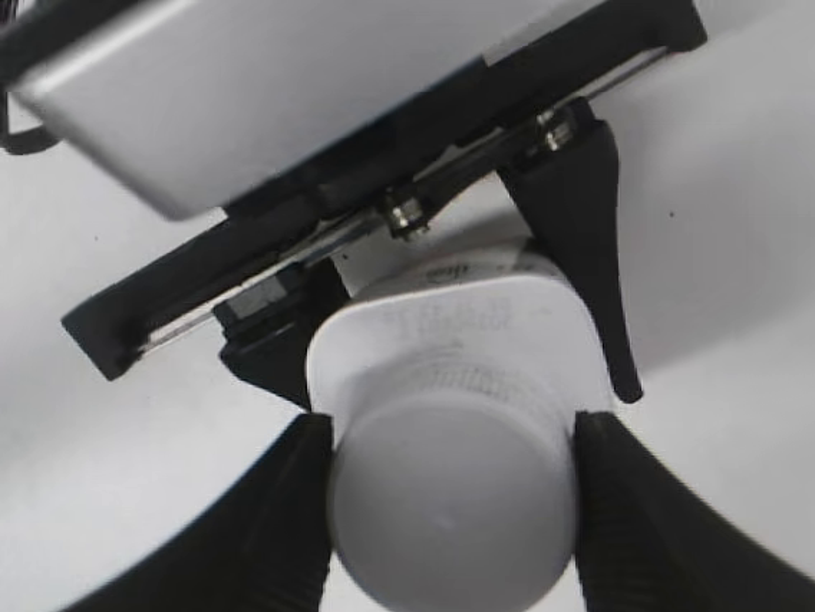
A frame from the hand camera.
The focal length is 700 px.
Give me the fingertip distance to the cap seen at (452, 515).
0.020 m in a straight line.
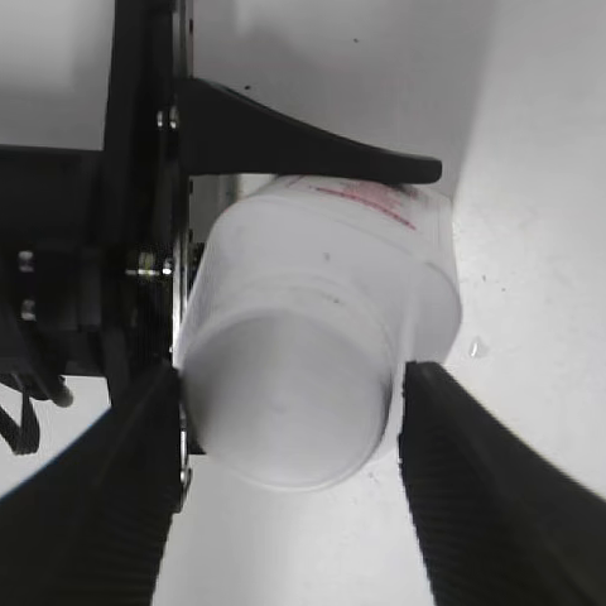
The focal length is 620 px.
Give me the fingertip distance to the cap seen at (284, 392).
0.016 m in a straight line.
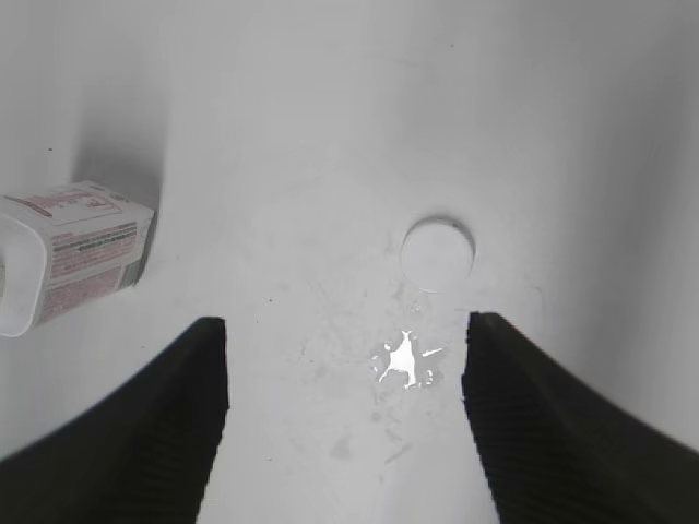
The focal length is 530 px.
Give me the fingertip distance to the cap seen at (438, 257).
0.179 m in a straight line.
